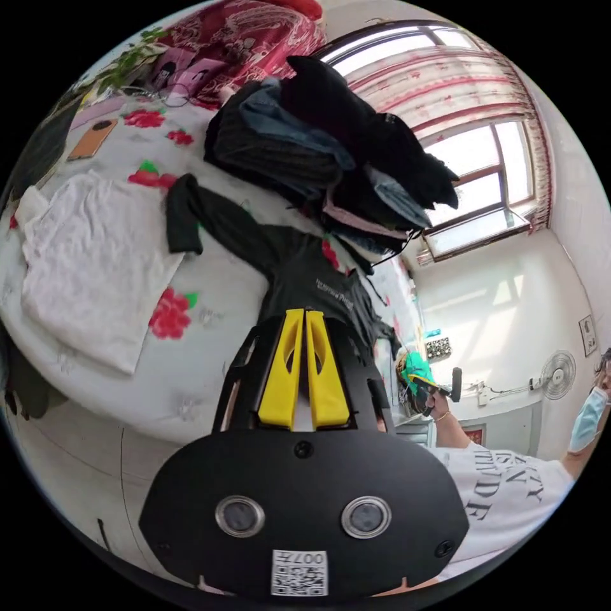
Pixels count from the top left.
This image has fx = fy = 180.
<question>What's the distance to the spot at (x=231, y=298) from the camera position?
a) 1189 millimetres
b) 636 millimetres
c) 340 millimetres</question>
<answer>c</answer>
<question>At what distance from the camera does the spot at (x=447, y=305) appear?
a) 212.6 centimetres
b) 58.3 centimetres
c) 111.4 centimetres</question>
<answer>a</answer>
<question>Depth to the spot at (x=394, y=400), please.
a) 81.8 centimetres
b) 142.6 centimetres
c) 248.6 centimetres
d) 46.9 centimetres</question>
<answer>a</answer>
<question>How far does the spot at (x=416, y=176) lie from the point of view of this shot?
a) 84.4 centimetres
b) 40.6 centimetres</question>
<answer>b</answer>
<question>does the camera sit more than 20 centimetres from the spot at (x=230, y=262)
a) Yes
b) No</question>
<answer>a</answer>
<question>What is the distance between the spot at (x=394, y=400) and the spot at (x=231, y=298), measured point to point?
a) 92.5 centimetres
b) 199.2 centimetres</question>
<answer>a</answer>
